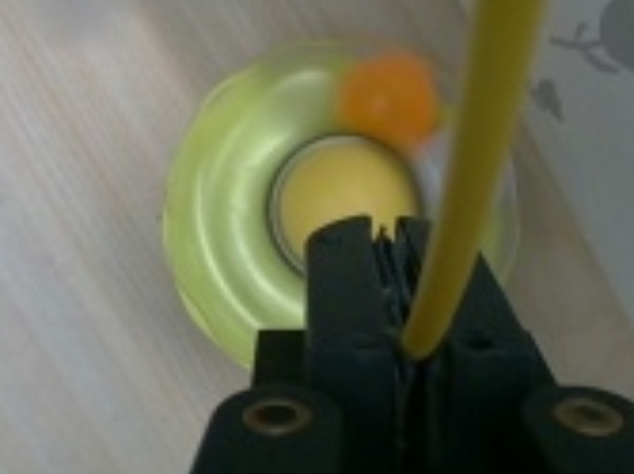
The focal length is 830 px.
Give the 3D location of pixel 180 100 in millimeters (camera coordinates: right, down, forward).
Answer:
(-40, -40, 243)

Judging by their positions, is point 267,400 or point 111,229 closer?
point 267,400

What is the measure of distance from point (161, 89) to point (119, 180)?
3.0 cm

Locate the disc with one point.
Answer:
[241, 210]

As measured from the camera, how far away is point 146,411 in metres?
0.244

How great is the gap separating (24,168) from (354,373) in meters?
0.182

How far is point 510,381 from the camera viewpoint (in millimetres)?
82

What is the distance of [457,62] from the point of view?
251 millimetres

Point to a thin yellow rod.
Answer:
(495,47)

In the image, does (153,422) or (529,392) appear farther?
(153,422)

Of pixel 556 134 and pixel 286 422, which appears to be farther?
pixel 556 134

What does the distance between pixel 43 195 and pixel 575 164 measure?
151mm

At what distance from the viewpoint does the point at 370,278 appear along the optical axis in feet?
0.352

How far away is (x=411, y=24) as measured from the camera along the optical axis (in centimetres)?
24.9

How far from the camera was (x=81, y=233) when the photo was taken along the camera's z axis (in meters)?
0.241

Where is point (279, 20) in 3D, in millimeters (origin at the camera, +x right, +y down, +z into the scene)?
(-11, -64, 245)

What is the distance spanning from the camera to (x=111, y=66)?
241 millimetres

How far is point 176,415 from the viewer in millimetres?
245
